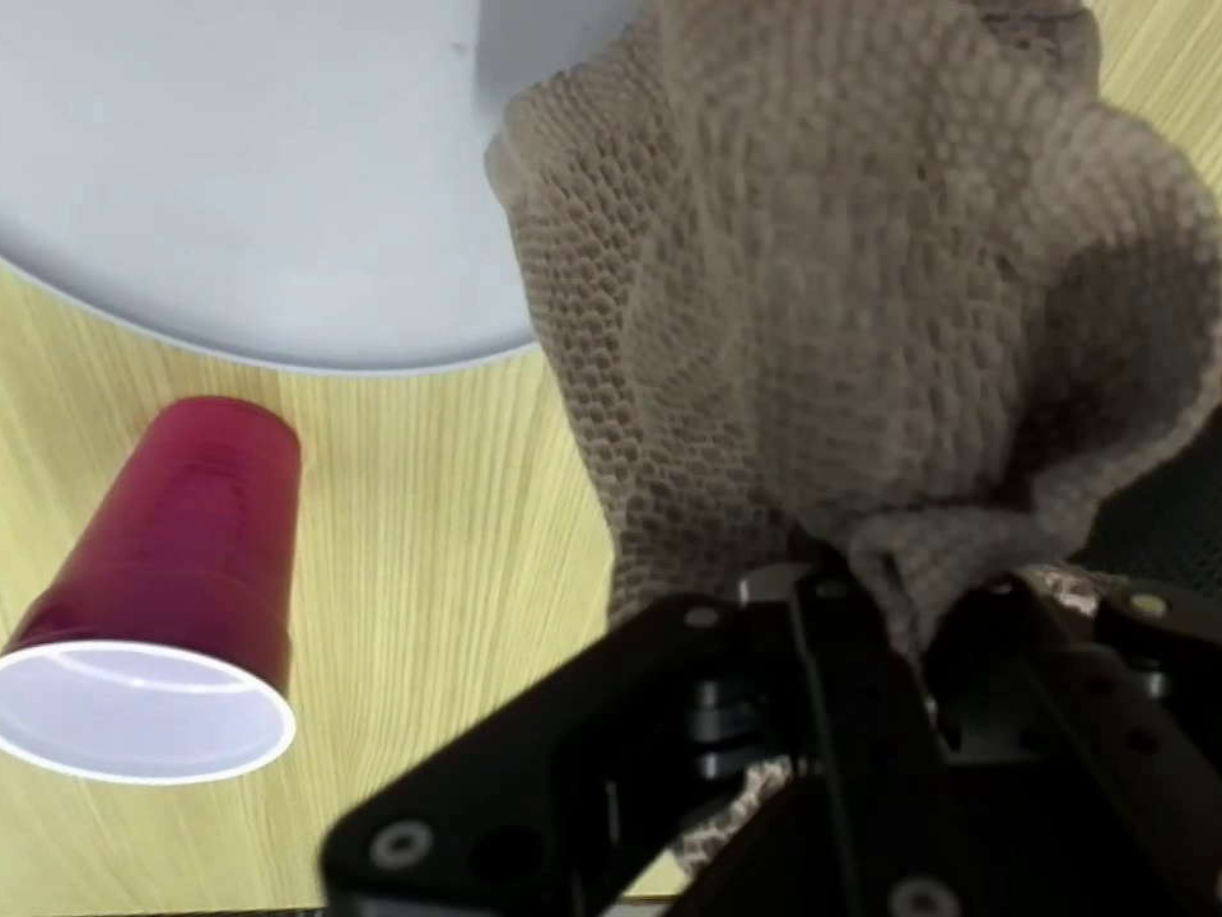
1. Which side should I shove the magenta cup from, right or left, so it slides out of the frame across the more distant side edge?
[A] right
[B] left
[B]
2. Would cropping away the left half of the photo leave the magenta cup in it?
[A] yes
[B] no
[B]
